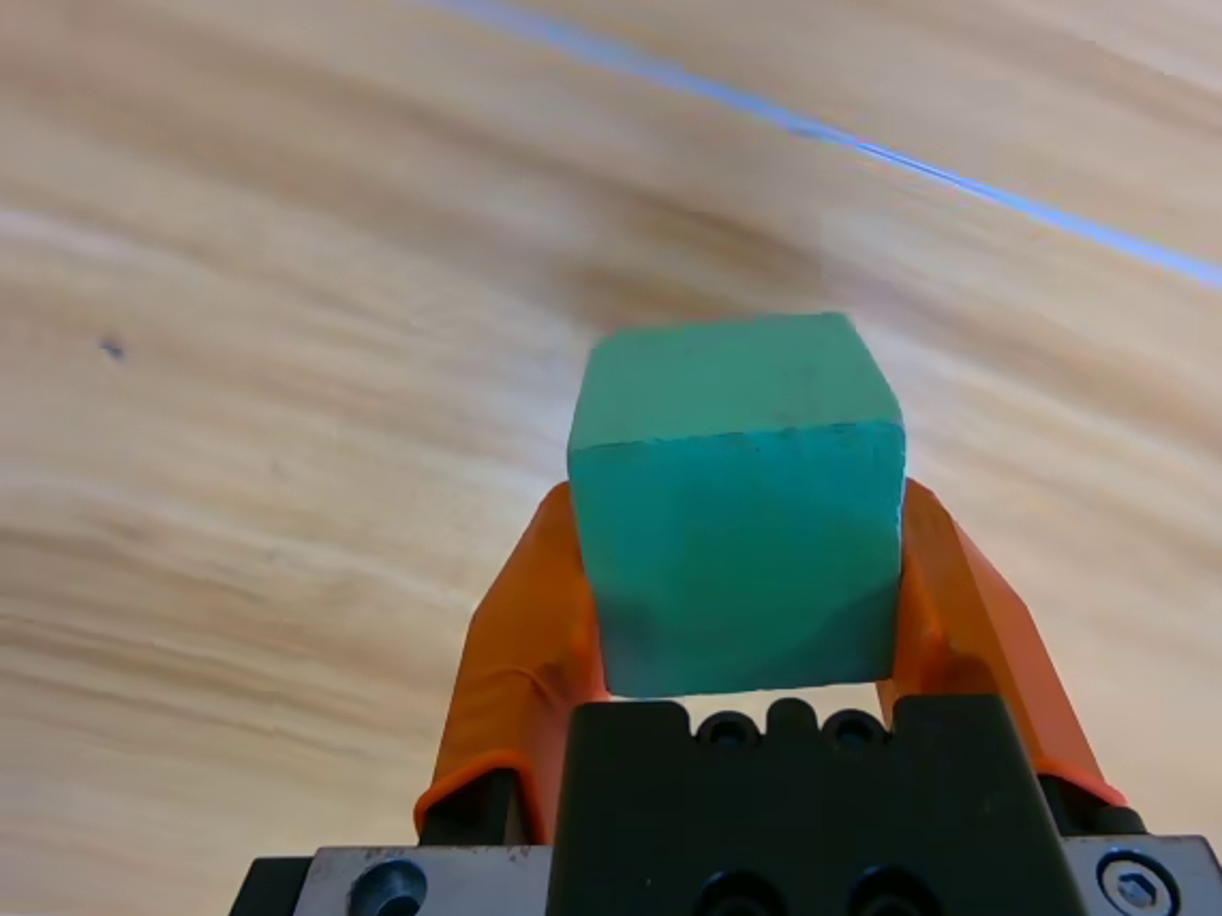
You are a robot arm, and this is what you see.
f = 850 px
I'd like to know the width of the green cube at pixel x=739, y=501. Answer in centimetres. The green cube at pixel x=739, y=501: about 3.9 cm.
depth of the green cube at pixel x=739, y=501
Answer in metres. Depth: 0.100 m.
